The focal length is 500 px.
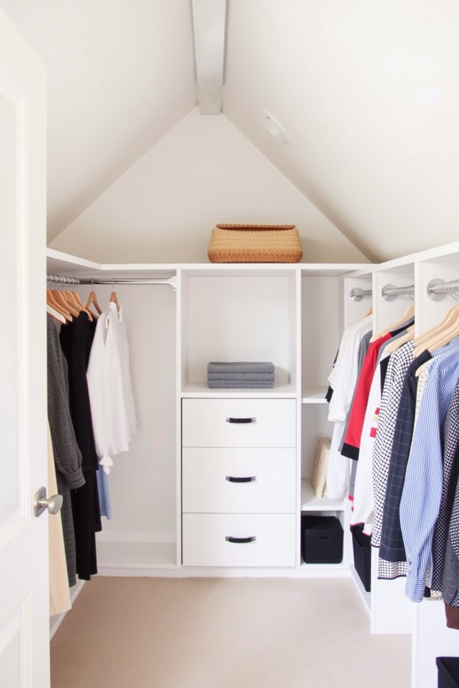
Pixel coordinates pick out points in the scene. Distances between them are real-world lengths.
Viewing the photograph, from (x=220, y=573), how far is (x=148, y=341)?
1325 mm

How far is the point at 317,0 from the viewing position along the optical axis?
1305 mm

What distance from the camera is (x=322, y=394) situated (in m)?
2.71

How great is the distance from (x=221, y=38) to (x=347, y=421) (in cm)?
170

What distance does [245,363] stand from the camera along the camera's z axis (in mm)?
2736

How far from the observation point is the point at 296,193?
2.93 meters

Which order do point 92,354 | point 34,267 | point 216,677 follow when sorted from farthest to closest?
point 92,354, point 216,677, point 34,267

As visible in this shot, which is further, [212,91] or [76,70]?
[212,91]

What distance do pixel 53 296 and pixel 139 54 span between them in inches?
39.0

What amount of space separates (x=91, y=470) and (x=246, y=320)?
51.2 inches

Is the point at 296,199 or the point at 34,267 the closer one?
the point at 34,267

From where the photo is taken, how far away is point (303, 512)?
292cm

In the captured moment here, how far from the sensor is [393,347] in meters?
1.76

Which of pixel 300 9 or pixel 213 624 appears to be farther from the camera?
pixel 213 624

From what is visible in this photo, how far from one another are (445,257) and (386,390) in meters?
0.46

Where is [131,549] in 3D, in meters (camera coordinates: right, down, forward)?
(-0.55, 1.15, 2.82)

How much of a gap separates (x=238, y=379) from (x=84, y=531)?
1.06 m

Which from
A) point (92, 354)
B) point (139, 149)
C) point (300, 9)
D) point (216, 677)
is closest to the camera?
point (300, 9)

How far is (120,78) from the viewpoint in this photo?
1.82m

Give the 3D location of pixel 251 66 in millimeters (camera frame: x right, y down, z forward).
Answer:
(87, -1080, 1955)

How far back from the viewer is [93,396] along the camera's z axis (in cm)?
224

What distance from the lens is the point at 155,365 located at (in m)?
2.96

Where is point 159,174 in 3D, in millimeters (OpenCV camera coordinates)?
(-402, -978, 2902)
